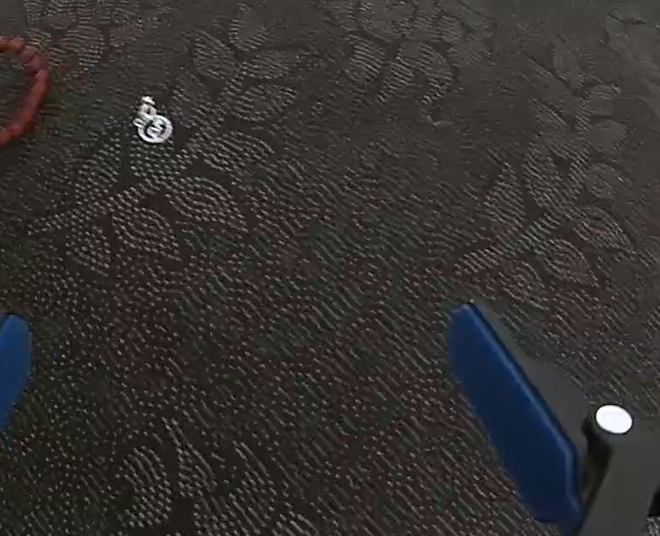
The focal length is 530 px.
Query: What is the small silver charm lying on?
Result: The dark patterned fabric
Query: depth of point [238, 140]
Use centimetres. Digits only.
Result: 20.1
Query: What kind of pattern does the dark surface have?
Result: It has a pattern of leaves on stems, made up of small, lighter dashes.
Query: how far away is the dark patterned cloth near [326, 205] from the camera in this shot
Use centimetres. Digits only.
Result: 19.5
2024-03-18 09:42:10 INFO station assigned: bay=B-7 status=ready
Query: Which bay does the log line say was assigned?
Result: The log line says the assigned bay was B-7.
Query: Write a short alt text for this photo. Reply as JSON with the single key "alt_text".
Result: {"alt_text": "A gripper with blue-padded fingers above a dark leaf-patterned surface, with a small silver charm and part of a red loop in view."}
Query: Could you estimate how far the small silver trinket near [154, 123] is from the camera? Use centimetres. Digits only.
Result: 20.1
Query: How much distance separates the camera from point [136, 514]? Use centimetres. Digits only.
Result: 15.1
